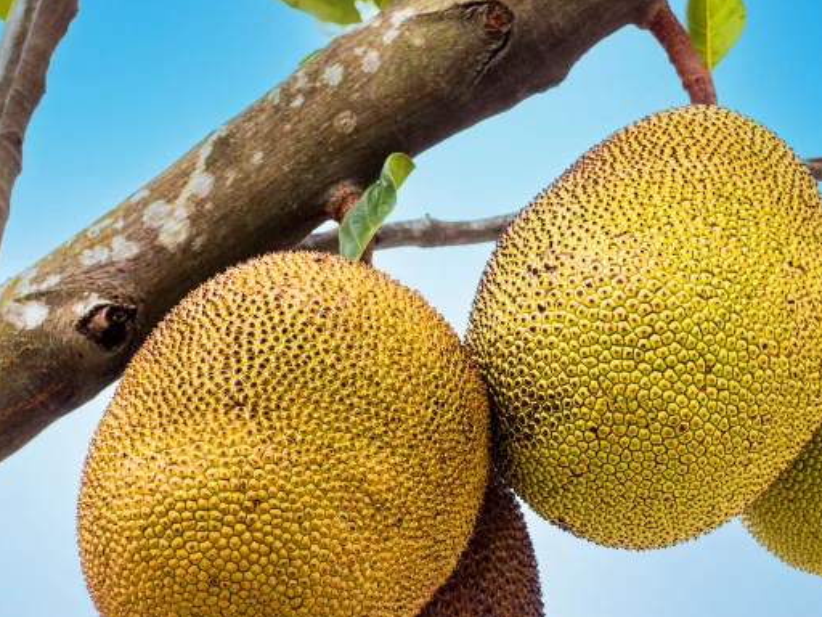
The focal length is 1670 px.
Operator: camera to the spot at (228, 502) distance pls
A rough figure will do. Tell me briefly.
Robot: Close to 1.1 m.
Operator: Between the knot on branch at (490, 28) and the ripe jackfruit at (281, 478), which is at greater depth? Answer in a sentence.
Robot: The knot on branch is more distant.
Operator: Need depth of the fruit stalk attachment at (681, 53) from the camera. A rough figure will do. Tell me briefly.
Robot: 1.4 m or so.
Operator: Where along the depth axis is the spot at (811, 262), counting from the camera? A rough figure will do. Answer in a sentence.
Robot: The camera is 1.2 m from the spot at (811, 262).
